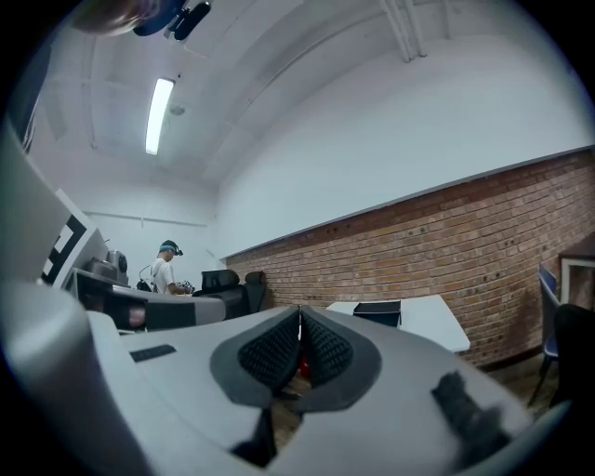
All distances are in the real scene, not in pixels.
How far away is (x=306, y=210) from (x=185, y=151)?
2.53 meters

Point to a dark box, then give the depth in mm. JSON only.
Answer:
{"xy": [376, 312], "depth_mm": 596}

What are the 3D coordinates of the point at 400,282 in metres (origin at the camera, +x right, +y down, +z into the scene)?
(0.704, 0.313, 0.840)

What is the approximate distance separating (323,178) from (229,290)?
4.120ft

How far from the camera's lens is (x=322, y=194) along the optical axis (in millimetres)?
1153

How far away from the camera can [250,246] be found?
1778 mm

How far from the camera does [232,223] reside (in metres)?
2.18

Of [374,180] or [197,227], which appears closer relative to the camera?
[374,180]

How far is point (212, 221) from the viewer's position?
2.73 m

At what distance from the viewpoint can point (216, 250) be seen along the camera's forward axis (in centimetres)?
261.3

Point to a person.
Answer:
[165,276]

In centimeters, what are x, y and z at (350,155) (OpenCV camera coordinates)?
(41.2, -66.1, 100.4)

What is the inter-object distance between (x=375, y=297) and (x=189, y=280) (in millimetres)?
2815

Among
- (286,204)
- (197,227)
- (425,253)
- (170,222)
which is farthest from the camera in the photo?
(197,227)

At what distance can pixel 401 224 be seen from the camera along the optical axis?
87.2 centimetres

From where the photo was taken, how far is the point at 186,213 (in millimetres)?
2339

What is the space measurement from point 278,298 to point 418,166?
1790mm

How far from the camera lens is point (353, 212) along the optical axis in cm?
97.2

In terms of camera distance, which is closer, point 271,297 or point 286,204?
point 286,204
